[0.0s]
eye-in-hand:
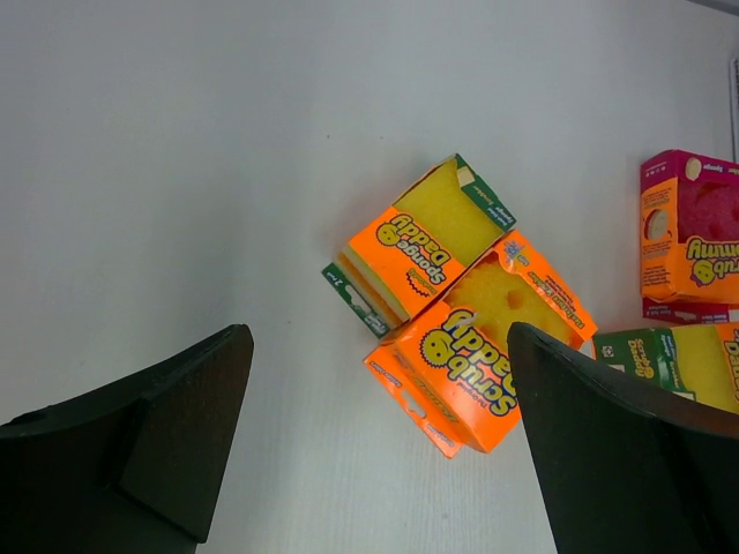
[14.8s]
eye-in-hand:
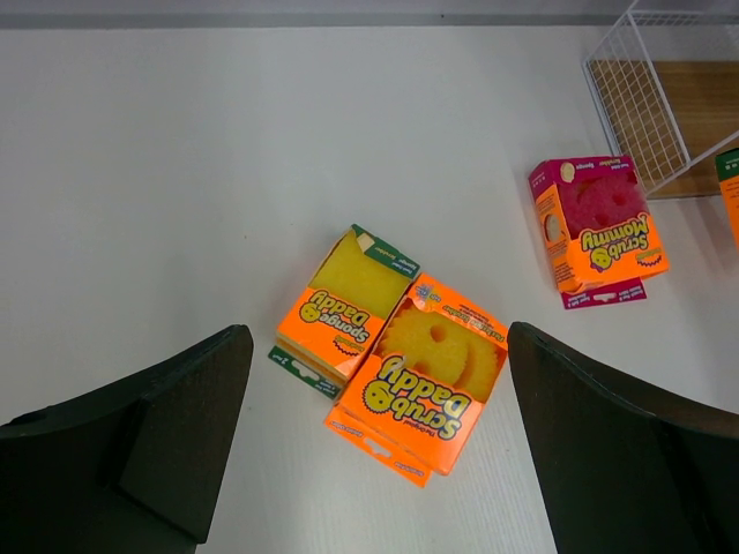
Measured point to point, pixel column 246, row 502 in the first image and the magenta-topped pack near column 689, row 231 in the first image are 42.1 cm apart.
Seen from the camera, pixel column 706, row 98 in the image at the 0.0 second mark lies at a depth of 48.1 cm.
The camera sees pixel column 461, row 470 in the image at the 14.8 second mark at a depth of 39.4 cm.
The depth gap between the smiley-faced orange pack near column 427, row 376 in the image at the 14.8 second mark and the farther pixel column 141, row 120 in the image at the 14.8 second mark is 6.5 cm.
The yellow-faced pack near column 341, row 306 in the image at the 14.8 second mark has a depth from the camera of 36.7 cm.
